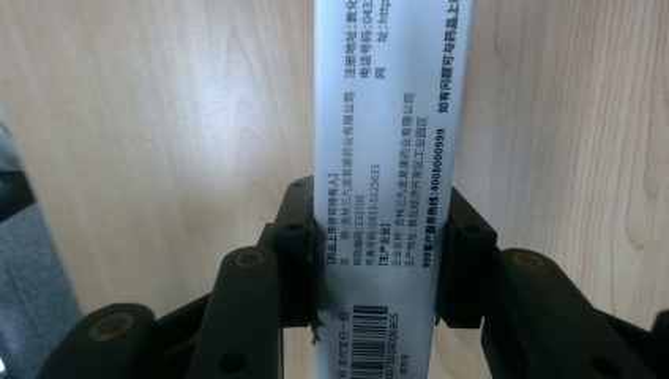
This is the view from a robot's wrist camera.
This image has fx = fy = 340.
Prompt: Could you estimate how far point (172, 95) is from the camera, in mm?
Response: 176 millimetres

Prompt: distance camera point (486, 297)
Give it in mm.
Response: 77 millimetres

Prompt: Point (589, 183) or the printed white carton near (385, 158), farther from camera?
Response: Point (589, 183)

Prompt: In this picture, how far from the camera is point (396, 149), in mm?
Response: 74 millimetres

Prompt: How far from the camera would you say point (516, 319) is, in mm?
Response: 60 millimetres

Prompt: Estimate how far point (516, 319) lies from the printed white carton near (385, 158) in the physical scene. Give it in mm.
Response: 39 millimetres

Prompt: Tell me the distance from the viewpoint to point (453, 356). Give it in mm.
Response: 239 millimetres

